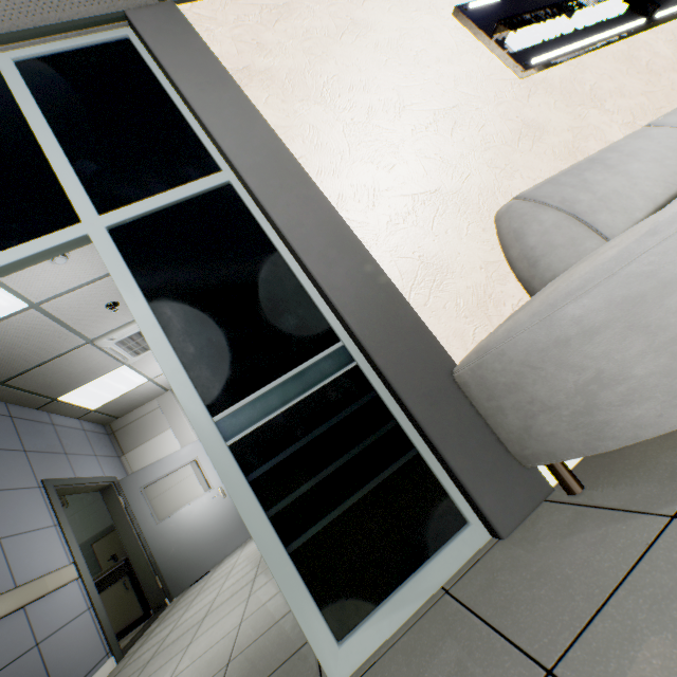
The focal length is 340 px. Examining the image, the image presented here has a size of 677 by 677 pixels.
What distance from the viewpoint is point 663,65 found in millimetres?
2621

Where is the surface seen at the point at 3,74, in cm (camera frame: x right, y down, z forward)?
(-175, -138, 177)

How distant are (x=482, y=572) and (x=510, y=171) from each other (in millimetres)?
2002

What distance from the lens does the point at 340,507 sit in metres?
1.28

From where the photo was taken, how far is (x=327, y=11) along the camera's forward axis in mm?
2277

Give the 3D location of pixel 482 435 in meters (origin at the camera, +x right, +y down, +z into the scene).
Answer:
(0.58, 0.39, 1.35)

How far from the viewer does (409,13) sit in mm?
2402

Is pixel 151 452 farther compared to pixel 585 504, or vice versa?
pixel 151 452

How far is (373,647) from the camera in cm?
112

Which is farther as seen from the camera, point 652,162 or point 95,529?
point 95,529

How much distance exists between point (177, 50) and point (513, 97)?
208 cm

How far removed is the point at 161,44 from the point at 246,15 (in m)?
0.63

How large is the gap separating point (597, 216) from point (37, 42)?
9.95 ft

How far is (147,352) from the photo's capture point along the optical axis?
202 inches

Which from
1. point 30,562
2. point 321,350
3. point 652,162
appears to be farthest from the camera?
point 30,562

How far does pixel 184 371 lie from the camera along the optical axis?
53.5 inches

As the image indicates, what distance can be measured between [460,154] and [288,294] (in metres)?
1.33

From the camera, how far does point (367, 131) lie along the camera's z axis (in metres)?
1.92

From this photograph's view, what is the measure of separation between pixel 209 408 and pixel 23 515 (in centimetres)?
388

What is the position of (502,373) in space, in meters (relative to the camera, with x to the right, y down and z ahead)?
(0.56, 0.12, 1.16)

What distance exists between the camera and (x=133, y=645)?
12.9ft

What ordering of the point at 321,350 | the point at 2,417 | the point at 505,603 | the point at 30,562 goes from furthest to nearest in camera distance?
the point at 2,417 > the point at 30,562 > the point at 321,350 > the point at 505,603

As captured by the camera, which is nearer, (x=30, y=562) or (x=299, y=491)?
(x=299, y=491)
